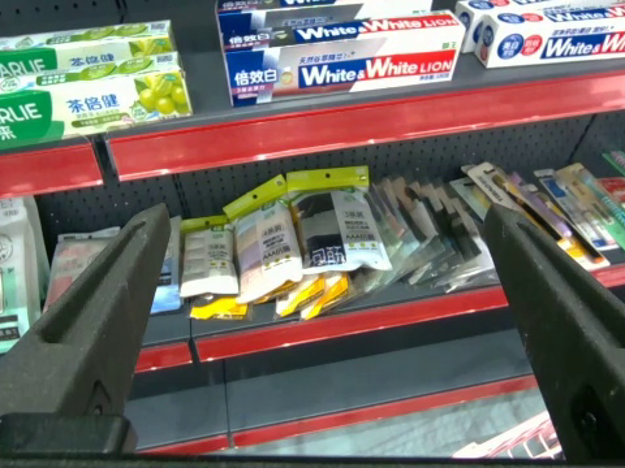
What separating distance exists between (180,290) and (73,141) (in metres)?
0.375

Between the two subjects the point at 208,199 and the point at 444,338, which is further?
the point at 444,338

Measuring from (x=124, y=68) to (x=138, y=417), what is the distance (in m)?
0.851

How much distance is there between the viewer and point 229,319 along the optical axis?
2.335 ft

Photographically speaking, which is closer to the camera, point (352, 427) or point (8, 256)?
point (8, 256)

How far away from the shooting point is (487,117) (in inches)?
17.30

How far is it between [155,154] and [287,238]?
35.4 centimetres

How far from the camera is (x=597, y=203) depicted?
87.0 cm

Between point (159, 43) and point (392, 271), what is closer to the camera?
point (159, 43)

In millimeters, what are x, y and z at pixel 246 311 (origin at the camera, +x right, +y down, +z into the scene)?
(-112, 130, 714)

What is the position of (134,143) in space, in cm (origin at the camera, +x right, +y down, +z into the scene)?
(-16.3, -8.3, 38.5)

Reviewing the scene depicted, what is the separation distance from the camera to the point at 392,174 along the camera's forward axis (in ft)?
2.885

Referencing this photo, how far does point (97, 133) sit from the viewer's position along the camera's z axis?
15.05 inches

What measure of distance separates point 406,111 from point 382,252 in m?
0.307

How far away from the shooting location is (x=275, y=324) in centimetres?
70.3

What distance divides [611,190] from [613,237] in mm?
133

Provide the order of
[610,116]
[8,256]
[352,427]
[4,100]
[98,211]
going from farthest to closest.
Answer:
[352,427]
[610,116]
[98,211]
[8,256]
[4,100]

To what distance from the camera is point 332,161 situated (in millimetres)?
827

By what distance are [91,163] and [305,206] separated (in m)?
0.410

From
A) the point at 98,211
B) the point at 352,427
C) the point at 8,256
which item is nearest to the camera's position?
the point at 8,256

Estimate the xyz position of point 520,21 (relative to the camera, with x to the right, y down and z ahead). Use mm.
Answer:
(201, -208, 428)

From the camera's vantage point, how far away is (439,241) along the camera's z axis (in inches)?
29.51

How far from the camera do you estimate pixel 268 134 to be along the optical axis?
40.2 centimetres
